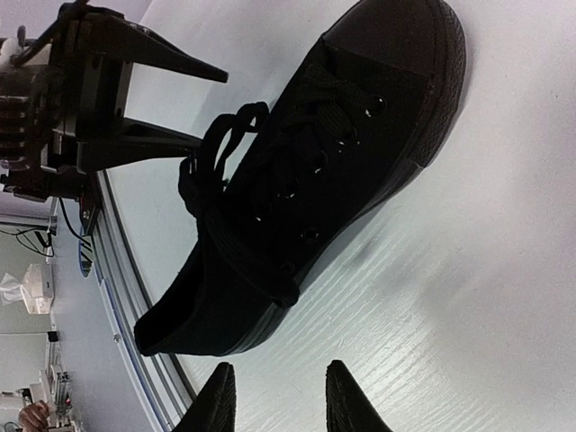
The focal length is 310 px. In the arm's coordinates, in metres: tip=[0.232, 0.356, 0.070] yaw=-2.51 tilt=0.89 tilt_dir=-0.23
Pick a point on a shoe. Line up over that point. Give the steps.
Shoe: at (361, 119)
Going straight down, the gripper lands at: (373, 332)
Error right in the image ≈ 0.018 m (as if seen from straight overhead; perspective puts the point's pixel left of the landing spot)
Error up in the image ≈ 0.092 m
Image right, in the arm's axes = (cos(yaw), sin(yaw)) = (cos(-2.51), sin(-2.51)) = (-0.807, -0.590)
Image up, in the arm's axes = (-sin(yaw), cos(yaw)) = (0.590, -0.807)
Move = error right × image right + error up × image up = 0.018 × (-0.807, -0.590) + 0.092 × (0.590, -0.807) = (0.040, -0.085) m
Goal = tip + move = (0.232, 0.356) + (0.040, -0.085) = (0.272, 0.271) m
Distance to move = √(0.040² + (-0.085)²) = 0.094 m
Lined up before the move (within 0.02 m)? 0.094 ≥ 0.02, so no
